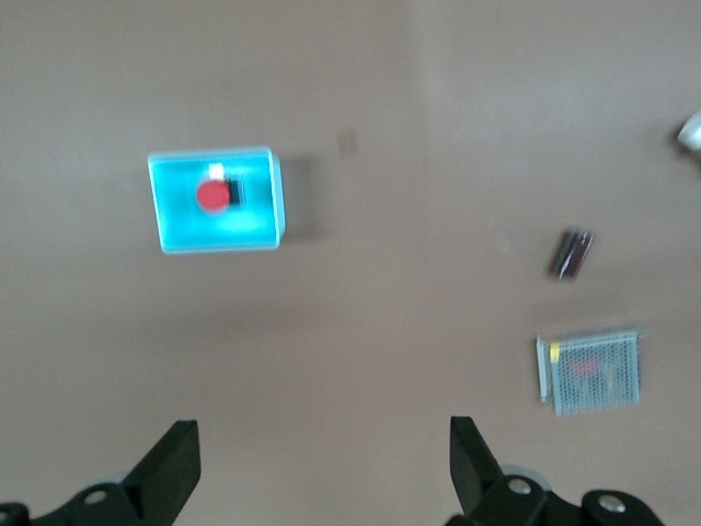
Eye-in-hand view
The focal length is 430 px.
**Question:** I'm about to grab the red button at 213,192. How wide is it?
**Answer:** 3.7 cm

**Question:** Guess how far the red button at 213,192 is from the lens.
**Answer:** 47.8 cm

